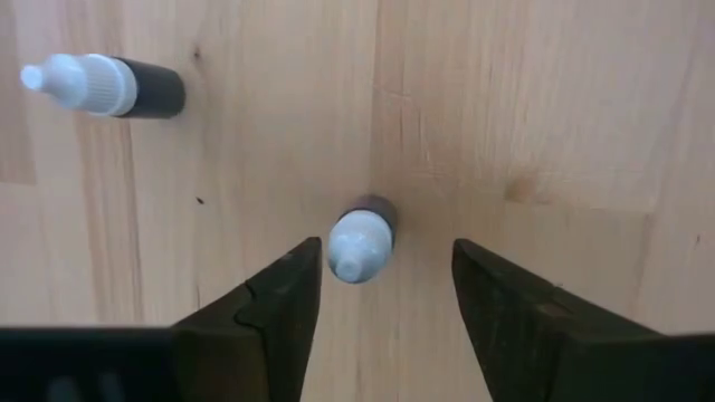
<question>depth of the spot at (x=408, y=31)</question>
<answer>Somewhere near 0.118 meters.</answer>
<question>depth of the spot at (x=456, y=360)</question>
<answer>Somewhere near 0.138 meters.</answer>
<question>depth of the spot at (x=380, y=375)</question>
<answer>Somewhere near 0.144 meters.</answer>
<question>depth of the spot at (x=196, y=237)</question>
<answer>Somewhere near 0.146 meters.</answer>
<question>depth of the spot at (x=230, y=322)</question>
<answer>Somewhere near 0.062 meters.</answer>
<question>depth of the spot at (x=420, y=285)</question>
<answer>Somewhere near 0.134 meters.</answer>
